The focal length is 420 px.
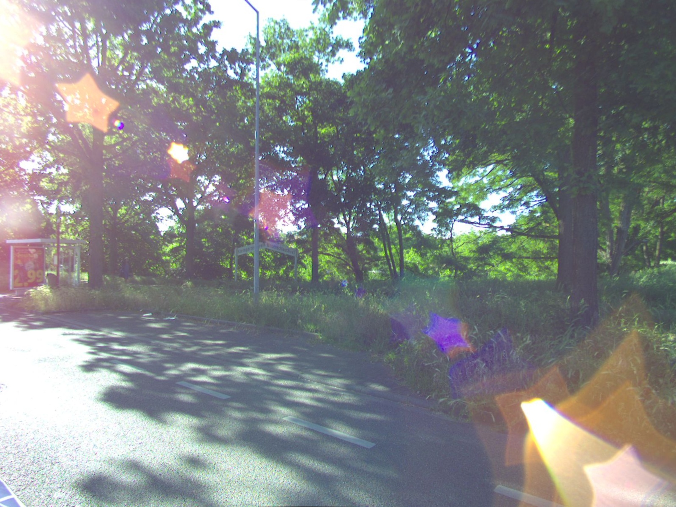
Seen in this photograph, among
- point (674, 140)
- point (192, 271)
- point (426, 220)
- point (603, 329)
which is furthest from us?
point (192, 271)

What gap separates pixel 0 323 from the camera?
10.2 metres

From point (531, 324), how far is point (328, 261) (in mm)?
21977

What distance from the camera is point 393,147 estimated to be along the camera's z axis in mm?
5470

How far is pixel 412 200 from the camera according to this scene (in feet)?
73.9

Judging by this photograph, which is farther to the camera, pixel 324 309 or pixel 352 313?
pixel 324 309

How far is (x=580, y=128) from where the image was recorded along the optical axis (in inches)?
222

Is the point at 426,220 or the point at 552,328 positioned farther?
the point at 426,220

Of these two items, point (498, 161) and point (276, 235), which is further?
point (276, 235)

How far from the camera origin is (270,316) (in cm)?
923

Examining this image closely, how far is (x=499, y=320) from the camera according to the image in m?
5.75

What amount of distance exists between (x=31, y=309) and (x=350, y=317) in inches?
421

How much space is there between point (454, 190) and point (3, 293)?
24282 millimetres

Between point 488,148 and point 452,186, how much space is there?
65.6 ft

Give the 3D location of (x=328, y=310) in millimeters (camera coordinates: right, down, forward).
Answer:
(-232, 1212, 9277)

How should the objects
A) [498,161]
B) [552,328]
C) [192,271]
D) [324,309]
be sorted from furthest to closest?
1. [192,271]
2. [498,161]
3. [324,309]
4. [552,328]

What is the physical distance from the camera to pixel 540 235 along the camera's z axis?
2176 centimetres

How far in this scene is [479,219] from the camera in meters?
22.6

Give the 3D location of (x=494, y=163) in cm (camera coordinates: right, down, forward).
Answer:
(941, -529, 2636)

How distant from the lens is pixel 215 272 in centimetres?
2666

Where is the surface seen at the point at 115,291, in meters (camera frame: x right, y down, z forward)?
(-8.00, 1.33, 14.63)

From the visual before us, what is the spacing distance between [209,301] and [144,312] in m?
2.51

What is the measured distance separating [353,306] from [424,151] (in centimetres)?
405
